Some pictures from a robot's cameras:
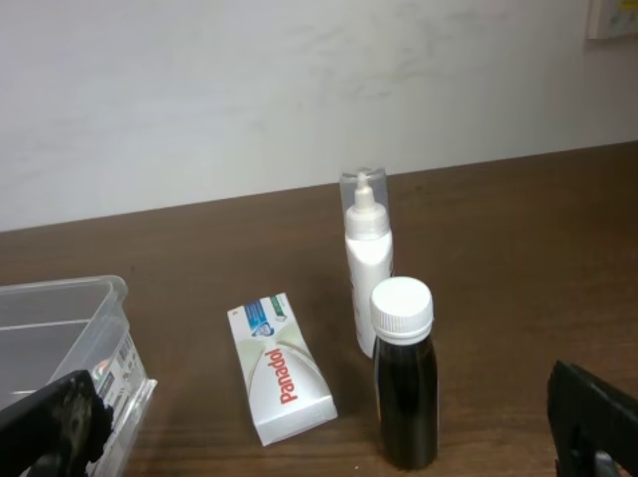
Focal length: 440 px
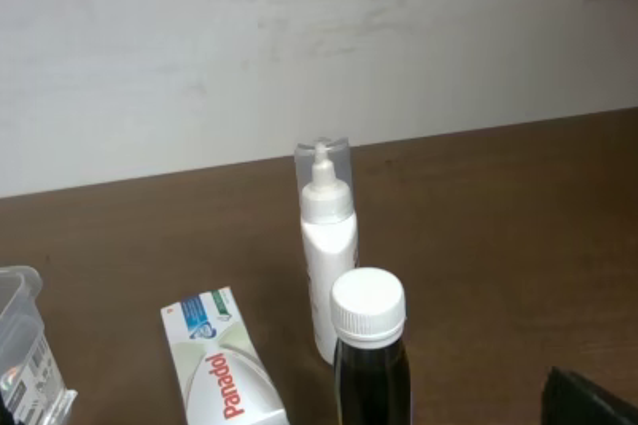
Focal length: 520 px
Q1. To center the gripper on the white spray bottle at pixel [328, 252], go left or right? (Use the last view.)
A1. right

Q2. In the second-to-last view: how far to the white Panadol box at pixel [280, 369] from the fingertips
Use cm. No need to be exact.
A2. about 21 cm

